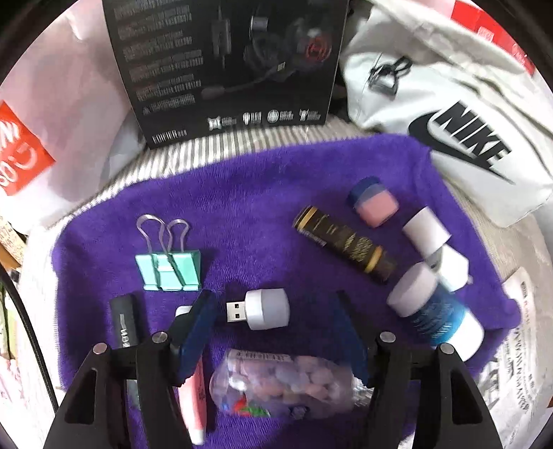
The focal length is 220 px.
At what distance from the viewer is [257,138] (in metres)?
0.221

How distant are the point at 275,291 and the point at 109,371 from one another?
94mm

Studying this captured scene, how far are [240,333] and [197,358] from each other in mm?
48

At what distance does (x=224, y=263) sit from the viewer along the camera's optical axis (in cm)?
14.4

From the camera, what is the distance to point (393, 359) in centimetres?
5.6

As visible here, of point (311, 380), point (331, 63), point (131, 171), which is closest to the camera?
point (311, 380)

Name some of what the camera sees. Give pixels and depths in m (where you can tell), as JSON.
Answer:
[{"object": "white USB light", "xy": [263, 309], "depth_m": 0.111}, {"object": "white Nike bag", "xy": [465, 108]}, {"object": "black headset box", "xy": [226, 63], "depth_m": 0.152}, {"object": "purple towel", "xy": [263, 190], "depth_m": 0.165}, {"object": "green binder clip", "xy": [169, 266], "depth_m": 0.123}]

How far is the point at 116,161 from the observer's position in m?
0.181

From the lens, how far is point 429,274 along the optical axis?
107 millimetres

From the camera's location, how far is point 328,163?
16.8 cm

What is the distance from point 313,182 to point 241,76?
123 millimetres

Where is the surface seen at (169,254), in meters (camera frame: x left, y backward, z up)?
(0.066, -0.123, -0.018)

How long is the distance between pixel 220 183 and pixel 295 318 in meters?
0.106

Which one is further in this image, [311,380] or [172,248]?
[172,248]

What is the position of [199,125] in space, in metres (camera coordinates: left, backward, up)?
(0.081, -0.206, 0.106)

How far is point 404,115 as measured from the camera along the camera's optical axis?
0.181m

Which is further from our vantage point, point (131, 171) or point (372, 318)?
point (131, 171)

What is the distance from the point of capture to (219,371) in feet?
0.277
